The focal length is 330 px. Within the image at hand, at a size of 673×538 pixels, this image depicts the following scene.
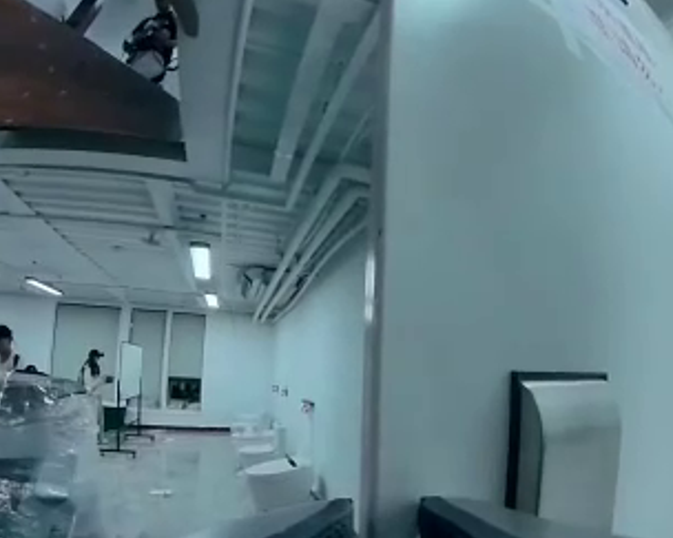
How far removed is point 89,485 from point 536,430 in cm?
102.1

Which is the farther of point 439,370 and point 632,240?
point 632,240

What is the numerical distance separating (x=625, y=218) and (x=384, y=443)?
0.590 feet

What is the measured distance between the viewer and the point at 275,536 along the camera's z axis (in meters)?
0.07

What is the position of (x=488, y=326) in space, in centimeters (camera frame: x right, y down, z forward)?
(5.6, 2.0, 11.4)

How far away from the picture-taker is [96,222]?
285.7 cm

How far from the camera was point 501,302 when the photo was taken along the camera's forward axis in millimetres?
119

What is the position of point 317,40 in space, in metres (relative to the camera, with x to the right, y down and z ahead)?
(-0.097, -0.924, 1.286)

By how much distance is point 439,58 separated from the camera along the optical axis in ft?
0.48

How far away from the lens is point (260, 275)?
13.474ft

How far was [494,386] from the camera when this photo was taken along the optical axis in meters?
0.11

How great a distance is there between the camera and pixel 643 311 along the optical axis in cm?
13.6

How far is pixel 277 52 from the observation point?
154.7 cm

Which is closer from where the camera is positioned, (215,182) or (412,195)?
(412,195)

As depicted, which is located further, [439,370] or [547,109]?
[547,109]

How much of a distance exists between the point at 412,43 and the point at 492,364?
0.15 meters

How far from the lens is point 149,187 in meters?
2.31

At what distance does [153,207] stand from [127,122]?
6.497ft

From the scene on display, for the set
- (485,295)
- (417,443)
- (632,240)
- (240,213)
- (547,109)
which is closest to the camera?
(417,443)

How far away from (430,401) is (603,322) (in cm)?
10.1

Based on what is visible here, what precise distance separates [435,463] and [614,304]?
122 millimetres

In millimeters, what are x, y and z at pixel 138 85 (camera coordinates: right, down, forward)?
(-646, -612, 1009)

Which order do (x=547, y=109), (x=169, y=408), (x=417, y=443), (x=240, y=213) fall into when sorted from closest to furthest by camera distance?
(x=417, y=443)
(x=547, y=109)
(x=240, y=213)
(x=169, y=408)
